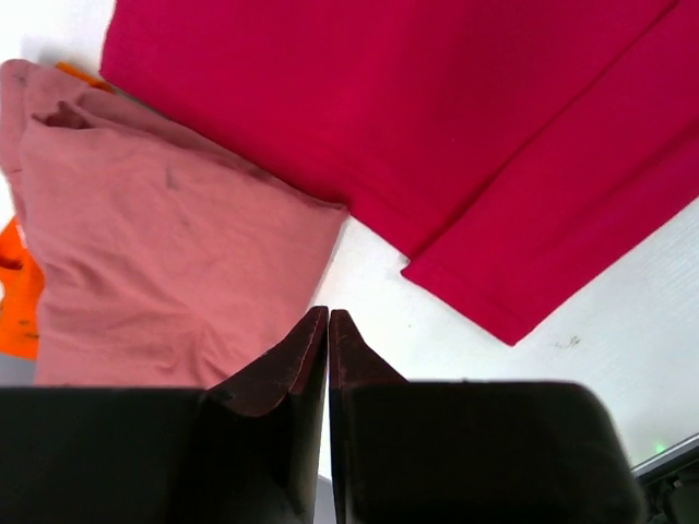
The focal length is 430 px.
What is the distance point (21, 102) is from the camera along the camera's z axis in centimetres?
24.9

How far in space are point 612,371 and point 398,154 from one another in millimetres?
234

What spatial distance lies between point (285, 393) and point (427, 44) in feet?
0.711

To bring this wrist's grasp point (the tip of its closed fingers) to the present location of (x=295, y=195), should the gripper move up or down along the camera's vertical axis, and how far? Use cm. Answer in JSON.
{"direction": "up", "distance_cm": 6.1}

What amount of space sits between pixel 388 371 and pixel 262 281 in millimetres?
195

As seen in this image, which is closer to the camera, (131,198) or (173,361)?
(131,198)

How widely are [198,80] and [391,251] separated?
0.166m

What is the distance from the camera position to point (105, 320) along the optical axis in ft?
1.038

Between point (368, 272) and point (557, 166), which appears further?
point (368, 272)

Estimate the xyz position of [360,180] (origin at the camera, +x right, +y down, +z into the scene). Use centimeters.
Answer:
(1.0, -5.6, 27.0)

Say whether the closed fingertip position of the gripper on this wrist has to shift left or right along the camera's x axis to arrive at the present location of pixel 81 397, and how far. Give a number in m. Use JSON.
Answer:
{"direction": "left", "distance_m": 0.016}

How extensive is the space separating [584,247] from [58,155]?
321mm

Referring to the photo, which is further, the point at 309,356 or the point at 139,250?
the point at 139,250

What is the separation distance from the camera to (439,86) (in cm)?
23.8

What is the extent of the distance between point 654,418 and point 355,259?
0.271m

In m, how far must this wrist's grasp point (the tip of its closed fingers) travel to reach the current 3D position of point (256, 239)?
0.128

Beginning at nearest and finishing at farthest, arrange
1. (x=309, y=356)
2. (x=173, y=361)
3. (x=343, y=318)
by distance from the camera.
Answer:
(x=309, y=356)
(x=343, y=318)
(x=173, y=361)

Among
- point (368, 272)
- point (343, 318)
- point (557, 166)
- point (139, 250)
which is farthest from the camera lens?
point (368, 272)

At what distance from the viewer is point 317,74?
24.6cm

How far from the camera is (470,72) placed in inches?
9.12

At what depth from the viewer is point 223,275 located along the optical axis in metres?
0.276

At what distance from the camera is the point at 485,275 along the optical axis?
0.967ft

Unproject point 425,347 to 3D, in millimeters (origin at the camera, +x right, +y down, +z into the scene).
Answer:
(64, 63, 341)

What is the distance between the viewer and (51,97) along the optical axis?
0.253 meters

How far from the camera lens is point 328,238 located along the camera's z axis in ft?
0.877

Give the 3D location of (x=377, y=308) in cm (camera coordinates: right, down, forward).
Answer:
(2.5, 3.0, 33.0)

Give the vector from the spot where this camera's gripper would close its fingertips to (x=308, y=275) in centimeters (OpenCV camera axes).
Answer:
(-1.8, -1.3, 12.8)
